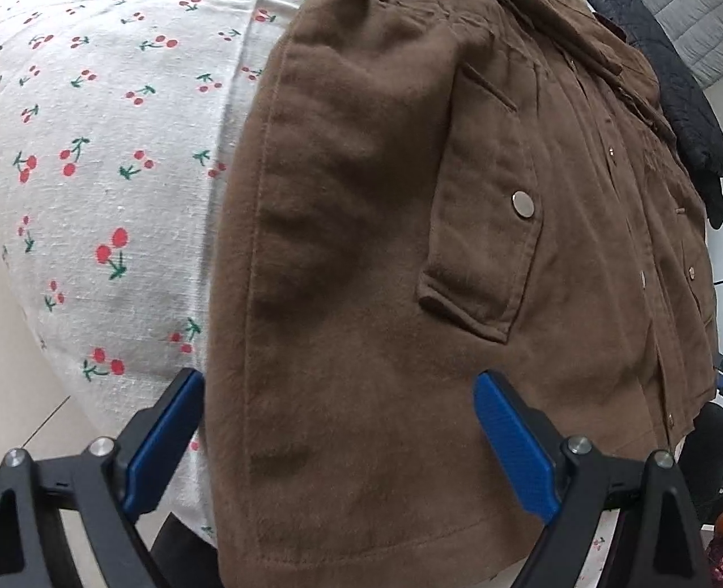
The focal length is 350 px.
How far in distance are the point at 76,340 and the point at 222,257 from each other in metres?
0.08

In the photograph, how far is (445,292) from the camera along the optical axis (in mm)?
136

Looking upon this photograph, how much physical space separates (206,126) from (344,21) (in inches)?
3.41

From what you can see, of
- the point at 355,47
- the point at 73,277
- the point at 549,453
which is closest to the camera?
the point at 549,453

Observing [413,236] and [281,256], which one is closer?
[281,256]

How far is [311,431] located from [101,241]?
109 millimetres

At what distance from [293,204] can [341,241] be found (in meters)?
0.02

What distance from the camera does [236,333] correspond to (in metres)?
0.10

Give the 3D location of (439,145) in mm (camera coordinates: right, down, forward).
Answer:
(37, -69, 149)

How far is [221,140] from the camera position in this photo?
0.13 m

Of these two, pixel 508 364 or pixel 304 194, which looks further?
pixel 508 364

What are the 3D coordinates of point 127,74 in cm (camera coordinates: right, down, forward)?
(-11.4, -10.8, 11.7)

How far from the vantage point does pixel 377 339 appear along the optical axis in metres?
0.13

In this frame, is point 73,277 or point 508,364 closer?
point 73,277

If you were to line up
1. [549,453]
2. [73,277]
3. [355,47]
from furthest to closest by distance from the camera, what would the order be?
1. [355,47]
2. [73,277]
3. [549,453]

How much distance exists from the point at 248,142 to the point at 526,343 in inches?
5.77

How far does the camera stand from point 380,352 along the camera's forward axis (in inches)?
4.93

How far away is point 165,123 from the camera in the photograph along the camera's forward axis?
0.403 ft

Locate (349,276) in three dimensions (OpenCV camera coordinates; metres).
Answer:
(-0.004, -0.006, 0.125)

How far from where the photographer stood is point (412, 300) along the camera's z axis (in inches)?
5.27

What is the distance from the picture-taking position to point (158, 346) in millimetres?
117

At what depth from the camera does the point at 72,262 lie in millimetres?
105
